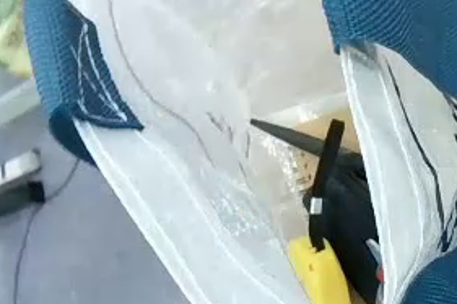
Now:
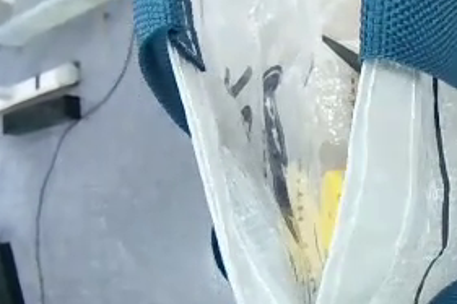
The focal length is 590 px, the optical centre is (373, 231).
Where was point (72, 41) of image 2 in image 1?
[30, 131]
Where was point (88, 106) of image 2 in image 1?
[51, 190]
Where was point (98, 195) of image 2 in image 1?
[67, 271]
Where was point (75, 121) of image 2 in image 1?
[40, 204]
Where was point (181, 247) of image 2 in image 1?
out of view
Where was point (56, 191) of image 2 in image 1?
[28, 269]
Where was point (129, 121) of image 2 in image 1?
[88, 201]
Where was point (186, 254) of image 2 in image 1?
out of view
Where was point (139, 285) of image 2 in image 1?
out of view
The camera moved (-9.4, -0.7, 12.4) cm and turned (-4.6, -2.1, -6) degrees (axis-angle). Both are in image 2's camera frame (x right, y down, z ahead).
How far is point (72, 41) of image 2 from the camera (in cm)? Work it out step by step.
In image 1: (30, 131)
Lens distortion: too large to triangulate
Depth ≈ 136.9 cm
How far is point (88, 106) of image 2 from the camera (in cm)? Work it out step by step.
In image 1: (51, 190)
Lens distortion: too large to triangulate
Depth ≈ 136.7 cm
